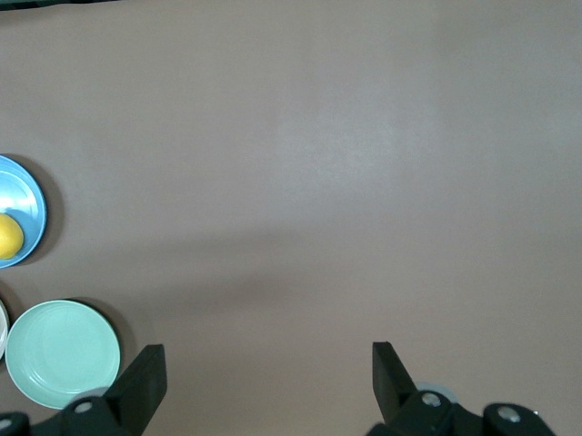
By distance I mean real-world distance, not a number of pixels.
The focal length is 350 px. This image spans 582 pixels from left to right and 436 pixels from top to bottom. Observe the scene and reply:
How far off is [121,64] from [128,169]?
0.581 ft

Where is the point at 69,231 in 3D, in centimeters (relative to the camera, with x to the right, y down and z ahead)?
(-39.8, 2.1, 62.0)

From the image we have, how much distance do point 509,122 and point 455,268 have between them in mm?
268

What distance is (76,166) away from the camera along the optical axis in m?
0.608

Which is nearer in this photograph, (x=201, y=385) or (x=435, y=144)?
(x=435, y=144)

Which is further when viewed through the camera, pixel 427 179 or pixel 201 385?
pixel 201 385

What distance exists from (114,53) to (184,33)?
124 millimetres

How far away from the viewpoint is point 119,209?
616 millimetres

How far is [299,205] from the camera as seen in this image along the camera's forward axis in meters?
0.613

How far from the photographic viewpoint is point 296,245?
62.0cm

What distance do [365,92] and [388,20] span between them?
122 millimetres

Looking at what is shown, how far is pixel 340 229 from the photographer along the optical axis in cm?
61.7

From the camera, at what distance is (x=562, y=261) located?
62.0cm

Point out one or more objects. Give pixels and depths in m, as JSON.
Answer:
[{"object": "lemon", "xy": [6, 236], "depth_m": 0.576}]

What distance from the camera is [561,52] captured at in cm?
58.2

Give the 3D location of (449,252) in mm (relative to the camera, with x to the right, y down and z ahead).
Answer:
(276, 58, 620)

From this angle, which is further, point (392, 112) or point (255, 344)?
point (255, 344)

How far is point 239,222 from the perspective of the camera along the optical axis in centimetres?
61.7
